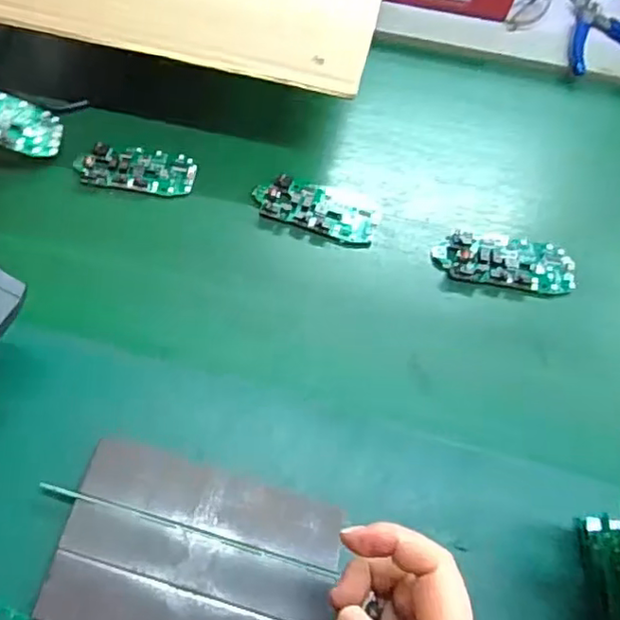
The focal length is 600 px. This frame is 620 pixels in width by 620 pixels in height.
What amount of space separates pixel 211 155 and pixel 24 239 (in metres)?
0.17

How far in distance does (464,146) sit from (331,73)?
0.491 feet

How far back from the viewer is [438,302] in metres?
0.46

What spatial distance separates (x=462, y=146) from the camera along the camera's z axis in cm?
54.7

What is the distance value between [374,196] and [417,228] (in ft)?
0.14

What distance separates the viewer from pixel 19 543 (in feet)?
1.04

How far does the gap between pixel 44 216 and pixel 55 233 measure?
0.056ft

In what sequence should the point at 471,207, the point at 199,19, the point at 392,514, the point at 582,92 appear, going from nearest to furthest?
the point at 392,514 → the point at 199,19 → the point at 471,207 → the point at 582,92

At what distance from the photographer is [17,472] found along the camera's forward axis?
0.34 meters

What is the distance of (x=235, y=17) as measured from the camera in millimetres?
466

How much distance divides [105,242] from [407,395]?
0.24 m

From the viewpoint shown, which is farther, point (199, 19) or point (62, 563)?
point (199, 19)

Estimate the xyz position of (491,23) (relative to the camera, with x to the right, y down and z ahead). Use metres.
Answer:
(0.173, -0.283, 0.623)

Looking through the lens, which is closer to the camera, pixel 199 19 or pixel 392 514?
pixel 392 514

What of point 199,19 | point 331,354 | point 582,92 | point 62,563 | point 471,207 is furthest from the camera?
point 582,92

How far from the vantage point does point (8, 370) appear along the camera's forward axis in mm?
365

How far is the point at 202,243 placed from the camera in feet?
1.49

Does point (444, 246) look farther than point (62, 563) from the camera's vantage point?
Yes

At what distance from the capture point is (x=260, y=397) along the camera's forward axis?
40.1 centimetres

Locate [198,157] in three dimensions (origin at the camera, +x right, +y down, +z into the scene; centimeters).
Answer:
(-9.4, -12.8, 49.1)

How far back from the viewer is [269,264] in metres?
0.45

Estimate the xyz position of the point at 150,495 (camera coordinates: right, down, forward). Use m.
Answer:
(-0.093, 0.107, 0.340)

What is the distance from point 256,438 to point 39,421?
0.14 meters
